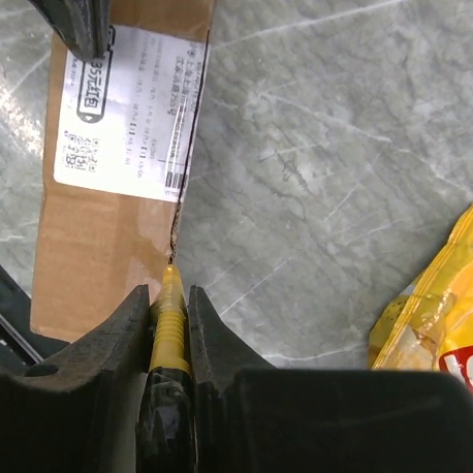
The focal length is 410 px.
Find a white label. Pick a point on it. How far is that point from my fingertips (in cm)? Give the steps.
Where the fingertips would meet: at (168, 295), depth ≈ 14.9 cm
White label: at (130, 102), depth ≈ 19.0 cm
Ahead = object depth - fingertip depth = 19.0 - 14.9 = 4.1 cm
Right of the fingertips ≈ -1.9 cm
Down from the fingertips ≈ -8.5 cm
Straight-line distance = sqrt(ahead^2 + right^2 + down^2) = sqrt(4.1^2 + (-1.9)^2 + (-8.5)^2) = 9.6 cm
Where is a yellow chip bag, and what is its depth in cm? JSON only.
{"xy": [445, 324], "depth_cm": 26.2}
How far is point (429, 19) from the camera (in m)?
0.254
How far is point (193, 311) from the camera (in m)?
0.115
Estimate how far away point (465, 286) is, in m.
0.256
